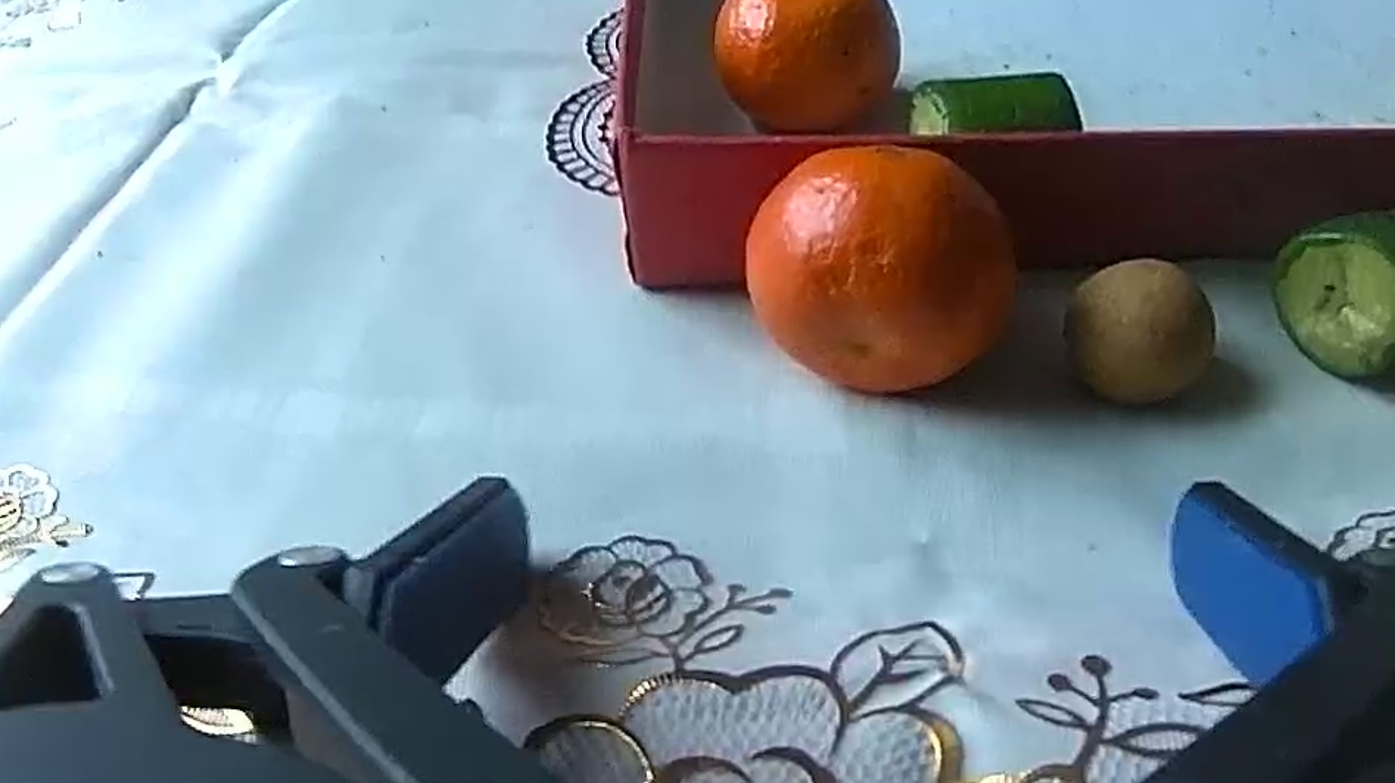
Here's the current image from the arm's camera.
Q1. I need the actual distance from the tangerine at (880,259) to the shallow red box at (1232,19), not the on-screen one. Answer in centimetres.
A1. 21.6cm.

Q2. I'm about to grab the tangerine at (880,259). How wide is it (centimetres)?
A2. 4.4cm.

